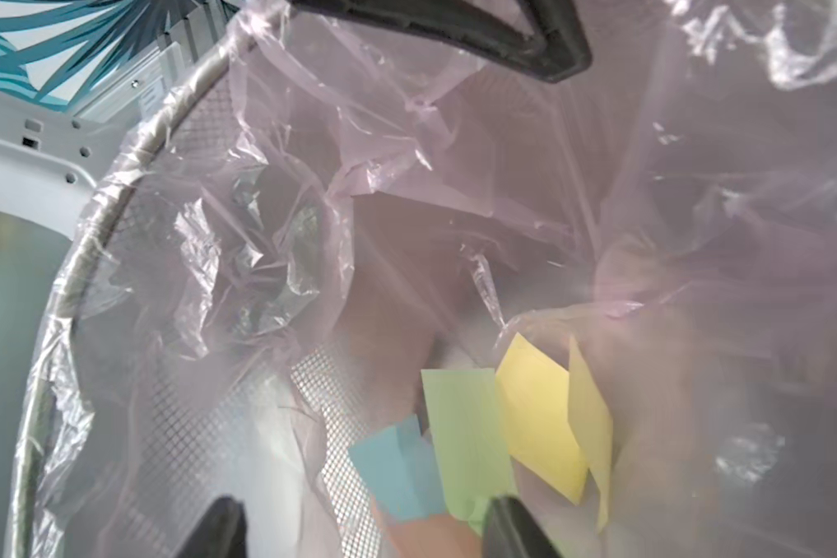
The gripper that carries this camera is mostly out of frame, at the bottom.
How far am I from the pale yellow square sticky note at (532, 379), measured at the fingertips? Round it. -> 0.19 m
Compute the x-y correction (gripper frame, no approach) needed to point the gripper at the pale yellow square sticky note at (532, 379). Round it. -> right: 0.08 m; down: 0.10 m
